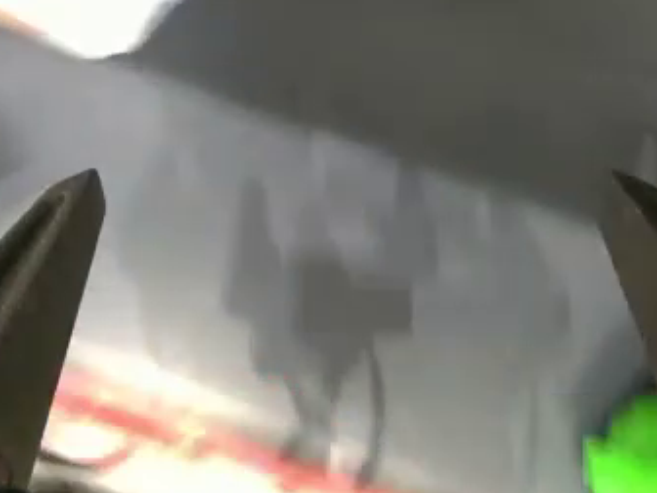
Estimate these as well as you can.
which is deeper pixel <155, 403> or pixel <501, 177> Pixel <501, 177>.
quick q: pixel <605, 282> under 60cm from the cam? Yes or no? Yes.
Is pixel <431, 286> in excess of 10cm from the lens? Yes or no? Yes.
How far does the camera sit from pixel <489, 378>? Approx. 28.7cm.
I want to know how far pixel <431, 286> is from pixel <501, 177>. Approx. 6.6cm.
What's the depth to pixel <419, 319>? Approx. 29.0cm.
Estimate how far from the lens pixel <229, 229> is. Approx. 29.1cm.
